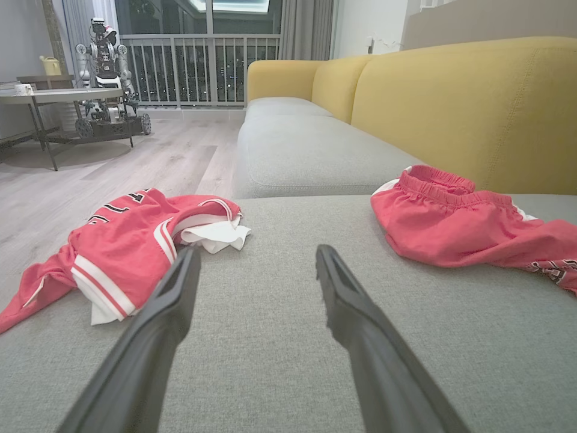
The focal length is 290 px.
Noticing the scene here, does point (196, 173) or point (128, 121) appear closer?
point (196, 173)

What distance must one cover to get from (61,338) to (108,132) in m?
2.90

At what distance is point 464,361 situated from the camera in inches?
9.85

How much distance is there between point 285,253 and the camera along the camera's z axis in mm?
362

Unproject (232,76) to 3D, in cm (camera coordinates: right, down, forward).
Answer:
(-74.4, -185.1, 388.8)

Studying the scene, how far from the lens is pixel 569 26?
0.89 m

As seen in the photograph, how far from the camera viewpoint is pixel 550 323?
0.29 m

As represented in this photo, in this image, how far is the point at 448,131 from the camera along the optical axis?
91.1 cm

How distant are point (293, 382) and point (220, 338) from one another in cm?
7.2

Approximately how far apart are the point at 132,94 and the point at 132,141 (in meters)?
0.53

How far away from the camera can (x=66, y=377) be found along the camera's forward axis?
207 mm

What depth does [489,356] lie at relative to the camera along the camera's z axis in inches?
10.05

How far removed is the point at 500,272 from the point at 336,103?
6.272 ft

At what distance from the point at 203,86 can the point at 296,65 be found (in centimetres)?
162.6

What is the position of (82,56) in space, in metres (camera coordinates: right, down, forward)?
(-1.806, -1.413, 2.403)

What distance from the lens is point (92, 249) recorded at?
10.42 inches

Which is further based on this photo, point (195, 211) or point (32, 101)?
point (32, 101)

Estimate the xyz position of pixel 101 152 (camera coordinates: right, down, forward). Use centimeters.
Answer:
(-152.6, -52.9, 225.8)

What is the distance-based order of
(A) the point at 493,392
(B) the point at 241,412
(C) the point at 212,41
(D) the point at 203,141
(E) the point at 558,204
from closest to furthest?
(B) the point at 241,412
(A) the point at 493,392
(E) the point at 558,204
(D) the point at 203,141
(C) the point at 212,41

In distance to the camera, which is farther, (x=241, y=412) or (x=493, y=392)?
(x=493, y=392)

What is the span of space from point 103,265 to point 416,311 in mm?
301

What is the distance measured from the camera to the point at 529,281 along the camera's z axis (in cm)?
33.8

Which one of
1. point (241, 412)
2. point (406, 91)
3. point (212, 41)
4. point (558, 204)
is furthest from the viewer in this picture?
point (212, 41)
